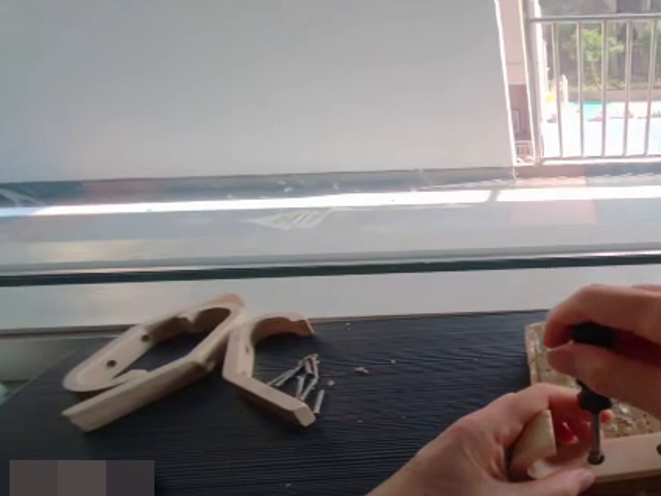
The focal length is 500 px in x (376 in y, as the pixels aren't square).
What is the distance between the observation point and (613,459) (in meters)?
0.218

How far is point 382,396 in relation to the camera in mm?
388

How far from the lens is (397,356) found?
434mm

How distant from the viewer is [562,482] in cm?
20.0

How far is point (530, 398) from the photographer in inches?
8.84

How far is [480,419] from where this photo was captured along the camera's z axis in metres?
0.220

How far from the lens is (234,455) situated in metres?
0.375
